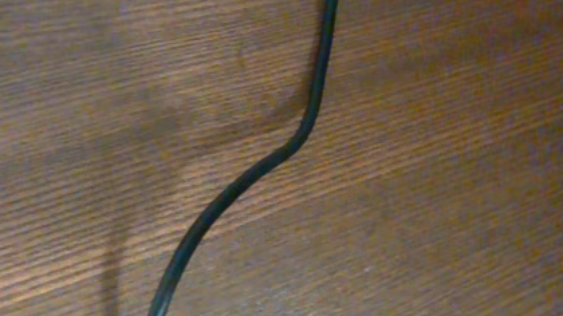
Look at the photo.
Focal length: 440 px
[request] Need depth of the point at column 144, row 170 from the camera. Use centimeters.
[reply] 17.1 cm
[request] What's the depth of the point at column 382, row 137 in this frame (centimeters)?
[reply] 21.1 cm
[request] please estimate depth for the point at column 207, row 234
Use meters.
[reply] 0.173 m
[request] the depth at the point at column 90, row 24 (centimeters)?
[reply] 17.9 cm
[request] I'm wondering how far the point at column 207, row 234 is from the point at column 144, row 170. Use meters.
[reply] 0.036 m
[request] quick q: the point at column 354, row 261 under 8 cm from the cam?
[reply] no
